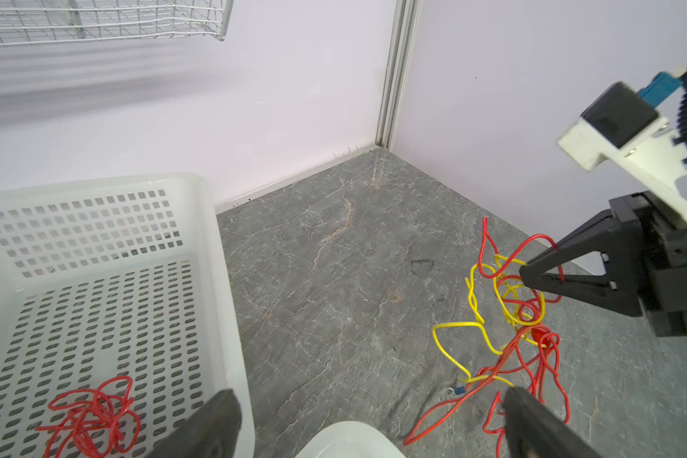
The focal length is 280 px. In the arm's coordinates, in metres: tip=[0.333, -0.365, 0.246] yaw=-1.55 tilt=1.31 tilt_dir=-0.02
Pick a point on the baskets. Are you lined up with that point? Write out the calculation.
Baskets: at (219, 267)
Going straight down, the gripper lands: below the picture
Offset right in the picture ≈ -0.125 m
Offset up in the picture ≈ 0.157 m
Picture right, in the arm's axes = (cos(yaw), sin(yaw)) = (cos(-1.55), sin(-1.55)) = (0.021, -1.000)
Picture up, in the arm's axes = (-sin(yaw), cos(yaw)) = (1.000, 0.021)
Move = offset right * picture right + offset up * picture up = -0.125 * (0.021, -1.000) + 0.157 * (1.000, 0.021) = (0.154, 0.128) m
Target = tip + move = (0.333, -0.365) + (0.154, 0.128) = (0.487, -0.237) m
Length of the move = sqrt(0.154^2 + 0.128^2) = 0.200 m
Lined up (within 0.02 m)? 0.200 >= 0.02, so no
